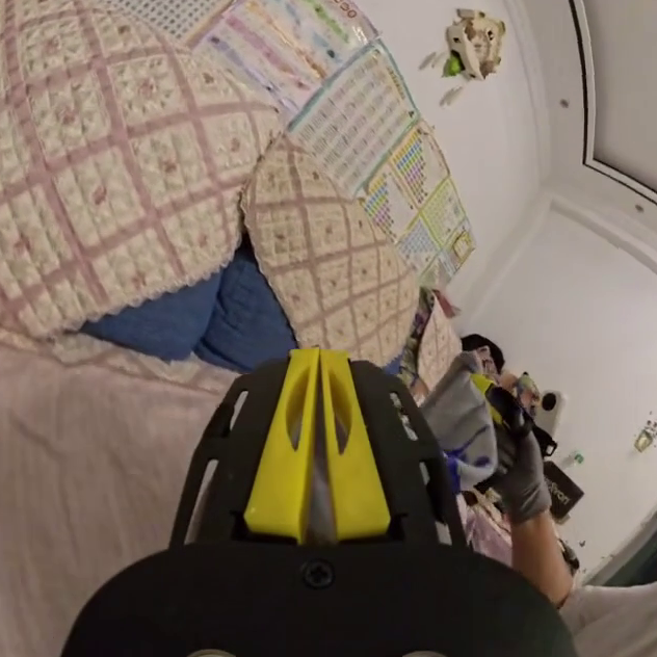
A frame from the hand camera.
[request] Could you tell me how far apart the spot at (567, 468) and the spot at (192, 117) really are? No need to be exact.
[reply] Somewhere around 483cm.
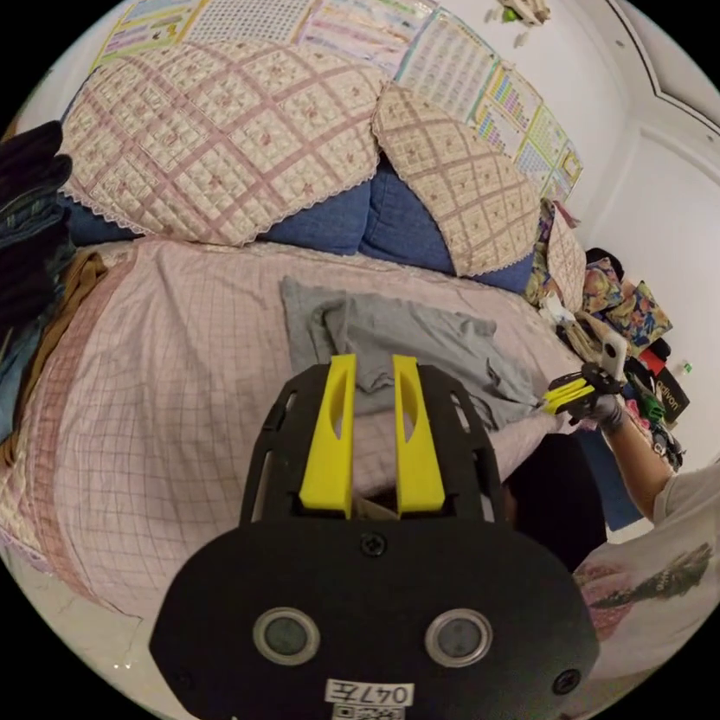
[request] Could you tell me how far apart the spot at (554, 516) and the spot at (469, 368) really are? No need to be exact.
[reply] Somewhere around 55cm.
